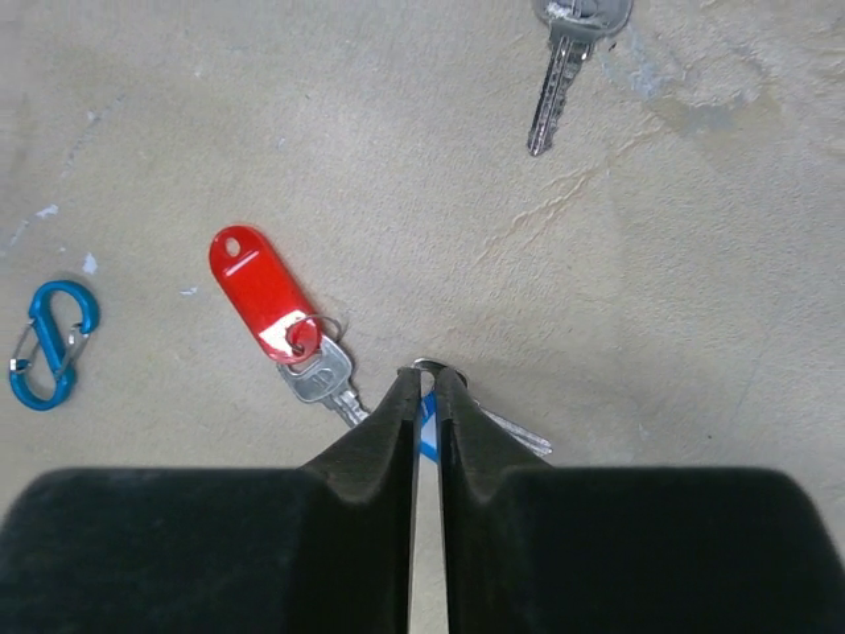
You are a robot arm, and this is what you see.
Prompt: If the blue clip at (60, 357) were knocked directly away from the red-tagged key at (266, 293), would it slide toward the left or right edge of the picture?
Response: left

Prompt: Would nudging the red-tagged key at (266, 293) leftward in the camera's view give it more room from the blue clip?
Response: no

